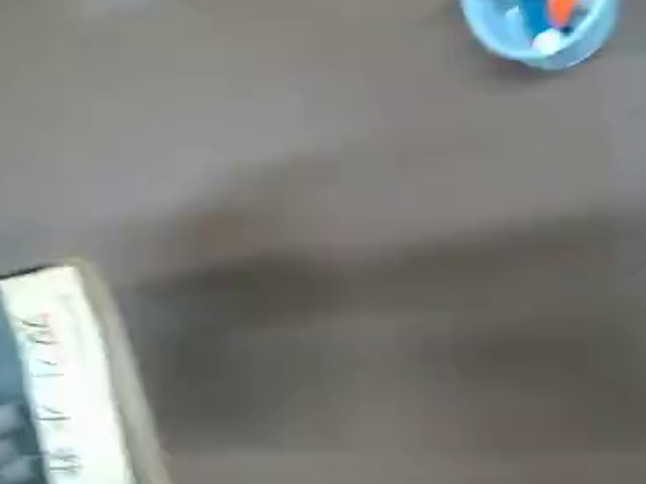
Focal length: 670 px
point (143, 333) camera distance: 75.1 centimeters
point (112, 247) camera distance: 75.7 centimeters
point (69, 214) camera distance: 78.4 centimeters
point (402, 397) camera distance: 60.0 centimeters
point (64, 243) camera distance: 79.4 centimeters
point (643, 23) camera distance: 47.1 centimeters
